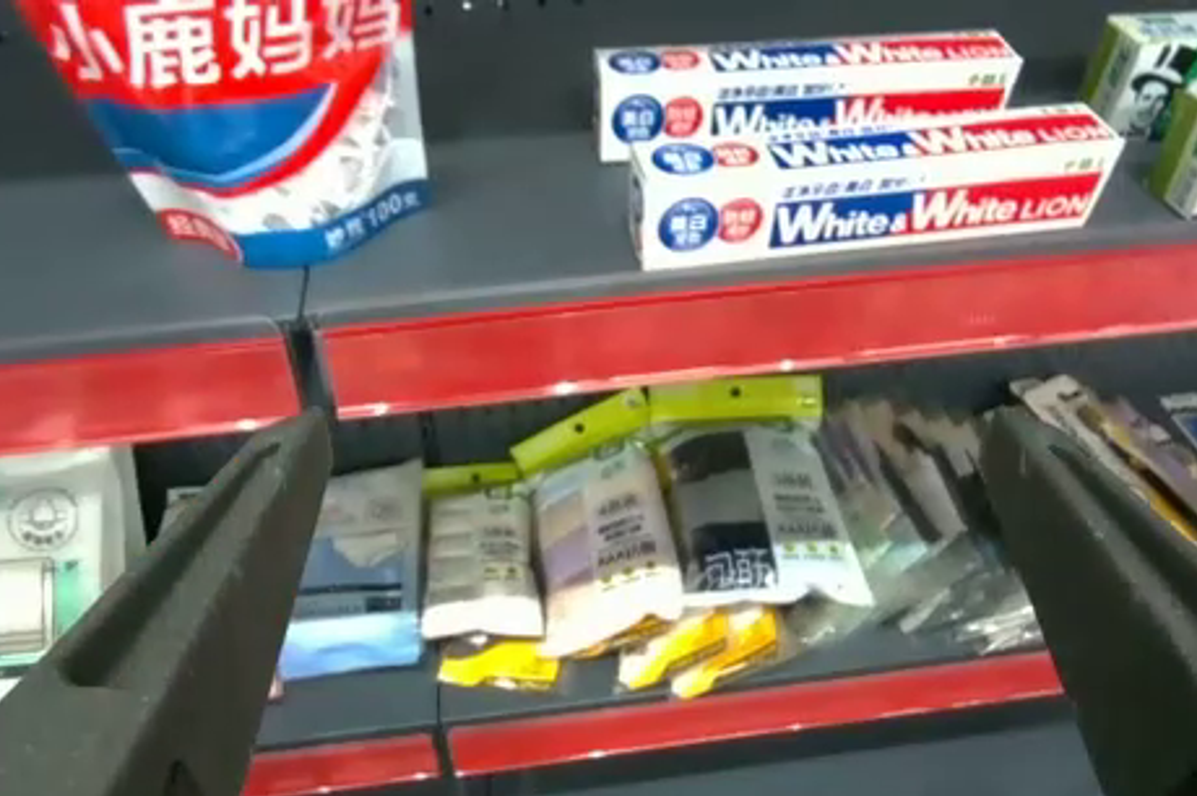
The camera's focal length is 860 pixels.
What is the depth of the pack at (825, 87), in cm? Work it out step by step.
True size ≈ 20.4 cm
Edges: (600, 106), (1018, 71)
Size in pixels = √((1018 − 600)² + (106 − 71)²) = 419 px
Depth = focal length × true size / size in pixels = 860 × 20.4 / 419 = 41.9 cm
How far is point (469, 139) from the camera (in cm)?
45.5
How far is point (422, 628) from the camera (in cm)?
68.1
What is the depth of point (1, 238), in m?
0.40
